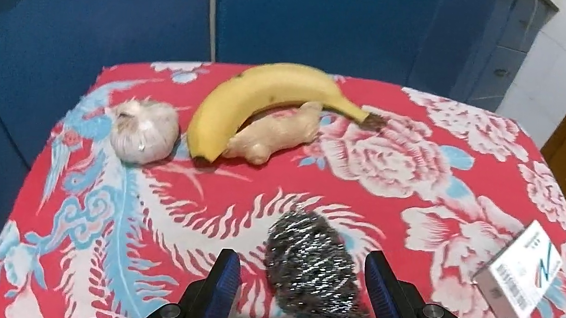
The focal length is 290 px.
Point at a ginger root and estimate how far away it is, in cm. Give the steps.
Position in the image: (279, 134)
Endpoints: (264, 116), (280, 150)
Span in the image = sqrt((280 - 264)**2 + (150 - 116)**2) = 38 px
Actual span ~ 2.8 cm
Depth = focal length * actual span / span in the image = 290 * 2.8 / 38 = 21.4 cm
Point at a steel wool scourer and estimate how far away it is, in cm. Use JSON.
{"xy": [311, 273], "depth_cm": 12.1}
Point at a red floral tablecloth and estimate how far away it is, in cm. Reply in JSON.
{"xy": [404, 162], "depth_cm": 22.7}
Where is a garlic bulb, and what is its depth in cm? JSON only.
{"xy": [145, 137], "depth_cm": 16.8}
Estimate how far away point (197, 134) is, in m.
0.18
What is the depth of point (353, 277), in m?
0.13
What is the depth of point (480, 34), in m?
0.62
